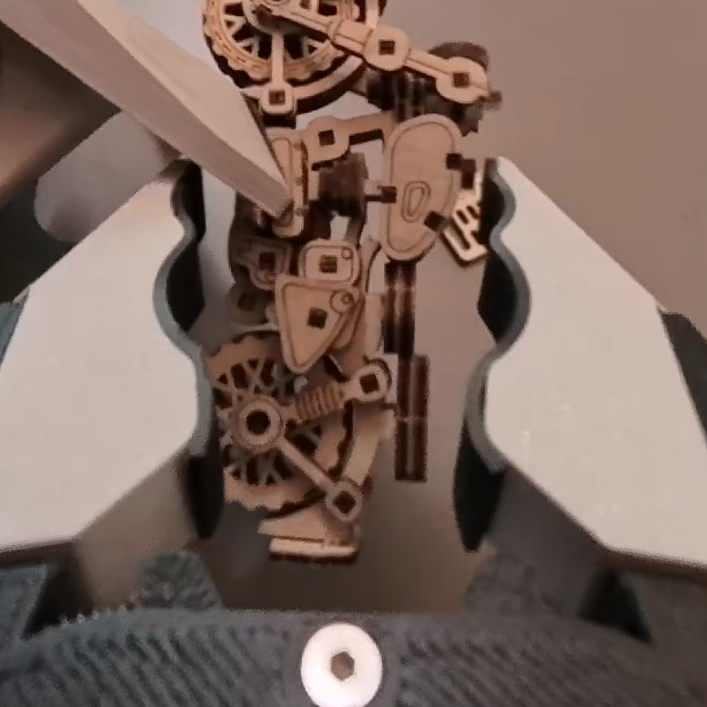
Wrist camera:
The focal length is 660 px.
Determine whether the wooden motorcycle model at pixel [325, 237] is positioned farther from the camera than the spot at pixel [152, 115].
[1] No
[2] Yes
[2] Yes
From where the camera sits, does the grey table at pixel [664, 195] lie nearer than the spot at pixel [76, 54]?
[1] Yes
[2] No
[2] No
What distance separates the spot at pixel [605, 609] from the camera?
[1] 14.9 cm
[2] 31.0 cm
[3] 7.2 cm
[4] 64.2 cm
[3] 7.2 cm
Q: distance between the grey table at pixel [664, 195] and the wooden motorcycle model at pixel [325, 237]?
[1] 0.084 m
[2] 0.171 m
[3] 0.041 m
[2] 0.171 m
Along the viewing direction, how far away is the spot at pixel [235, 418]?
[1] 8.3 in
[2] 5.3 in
[2] 5.3 in
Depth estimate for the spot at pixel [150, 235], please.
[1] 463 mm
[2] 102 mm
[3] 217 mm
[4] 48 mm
[2] 102 mm
